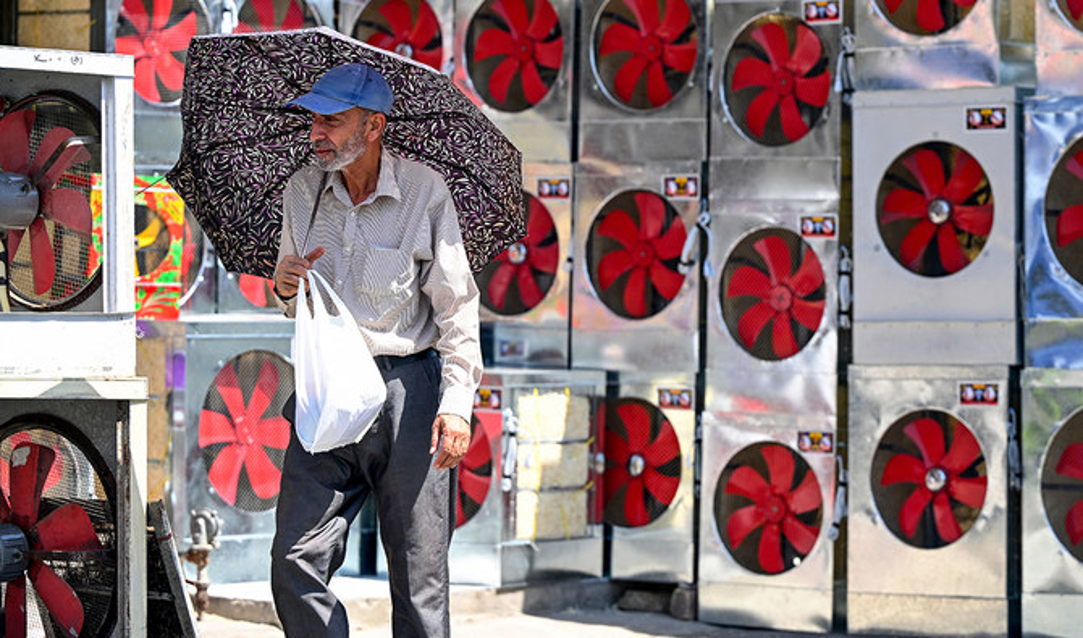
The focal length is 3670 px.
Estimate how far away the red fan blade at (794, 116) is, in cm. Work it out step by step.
Opposite edges: (781, 99), (799, 139)
Real span: about 19.2 cm
Span in pixels = sqrt((799 - 781)^2 + (139 - 99)^2) = 44 px
Depth = focal length * real span / span in pixels = 3670 * 19.2 / 44 = 1601.5 cm
